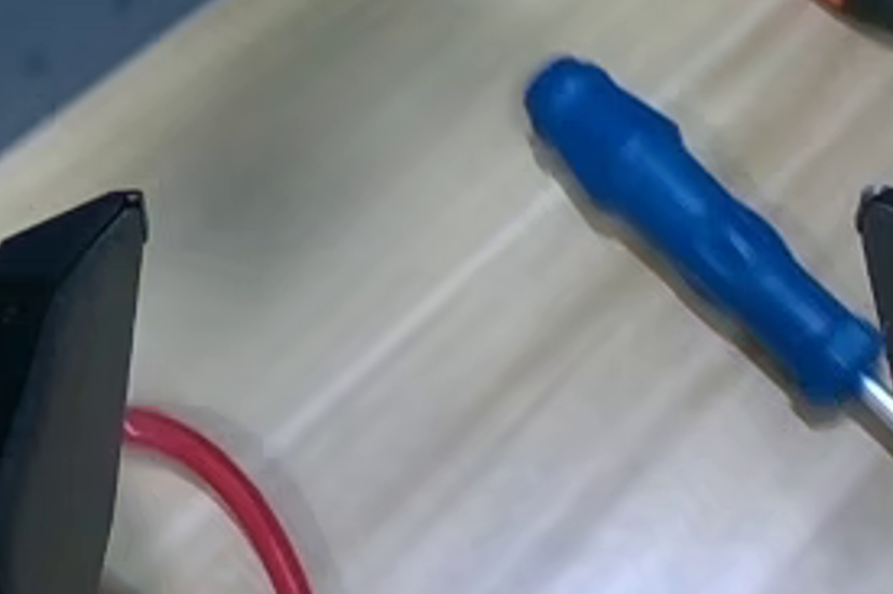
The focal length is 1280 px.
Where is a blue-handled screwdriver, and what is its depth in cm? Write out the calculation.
Position in the image: (618, 147)
Opposite edges: (692, 285), (758, 218)
Span in pixels = sqrt((758 - 692)^2 + (285 - 218)^2) = 94 px
Physical span: about 1.8 cm
Depth = focal length * physical span / span in pixels = 1280 * 1.8 / 94 = 24.5 cm
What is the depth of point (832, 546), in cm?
22.5
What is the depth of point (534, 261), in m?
0.266
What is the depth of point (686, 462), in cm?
23.8
